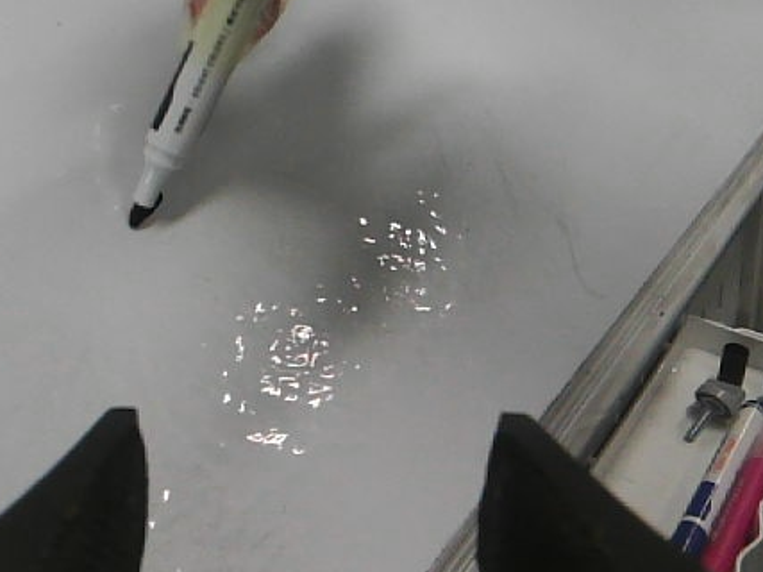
To line the gripper up with the marker @ column 197, row 97, it needs to move 33 millimetres left.
The lateral move that lines the hand up with the rail @ column 670, row 310 is 158 millimetres right.
Ignoring sideways offset, the marker @ column 197, row 97 is ahead of the fingertips along the approach axis by 167 millimetres.
